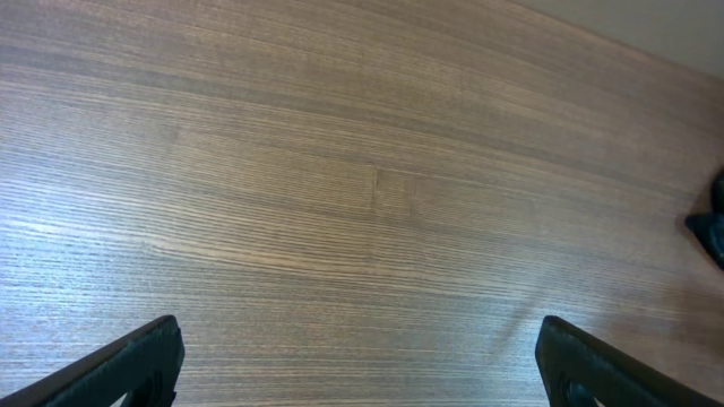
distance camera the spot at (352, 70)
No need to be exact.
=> ~0.35 meters
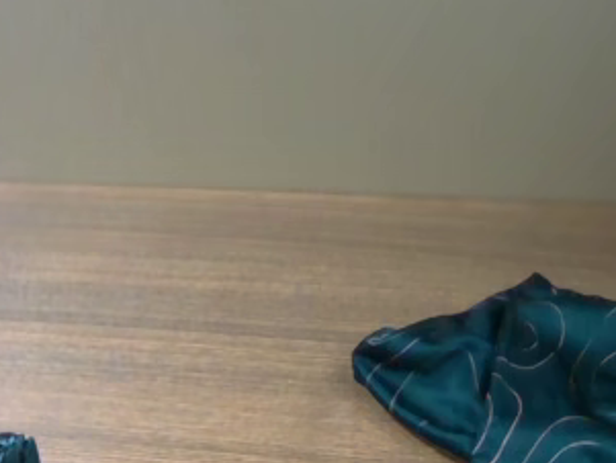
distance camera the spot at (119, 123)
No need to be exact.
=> ~0.63 meters
